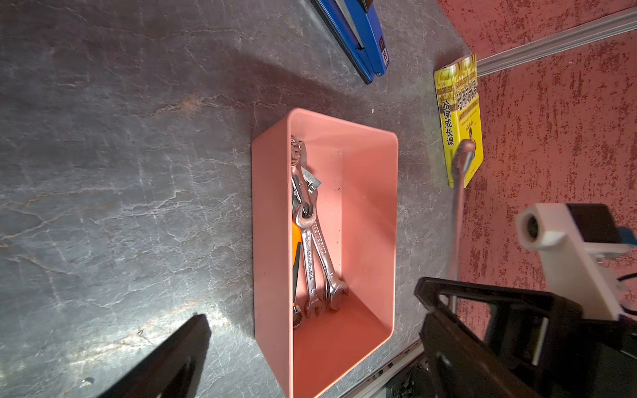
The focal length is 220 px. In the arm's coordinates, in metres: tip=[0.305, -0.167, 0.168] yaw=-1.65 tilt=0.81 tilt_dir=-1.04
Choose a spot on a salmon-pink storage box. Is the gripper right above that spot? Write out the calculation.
Salmon-pink storage box: pixel (310, 354)
Where the gripper would land: (208, 247)
Error right in the image ≈ 0.090 m
Error up in the image ≈ -0.117 m
Image right, in the arm's axes = (cos(yaw), sin(yaw)) = (cos(-1.65), sin(-1.65)) = (-0.079, -0.997)
Image up, in the arm's axes = (-sin(yaw), cos(yaw)) = (0.997, -0.079)
Move = error right × image right + error up × image up = 0.090 × (-0.079, -0.997) + (-0.117) × (0.997, -0.079) = (-0.124, -0.080) m
Goal = tip + move = (0.305, -0.167) + (-0.124, -0.080) = (0.181, -0.247) m
Length of the move = √((-0.124)² + (-0.080)²) = 0.148 m
Lined up (within 0.02 m)? 0.148 ≥ 0.02, so no
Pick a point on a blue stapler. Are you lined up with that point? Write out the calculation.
Blue stapler: pixel (350, 17)
Where the gripper would land: (208, 247)
Error right in the image ≈ 0.165 m
Error up in the image ≈ 0.258 m
Image right, in the arm's axes = (cos(yaw), sin(yaw)) = (cos(-1.65), sin(-1.65)) = (-0.079, -0.997)
Image up, in the arm's axes = (-sin(yaw), cos(yaw)) = (0.997, -0.079)
Move = error right × image right + error up × image up = 0.165 × (-0.079, -0.997) + 0.258 × (0.997, -0.079) = (0.244, -0.185) m
Goal = tip + move = (0.305, -0.167) + (0.244, -0.185) = (0.549, -0.352) m
Length of the move = √(0.244² + (-0.185)²) = 0.306 m
Lined up (within 0.02 m)? 0.306 ≥ 0.02, so no
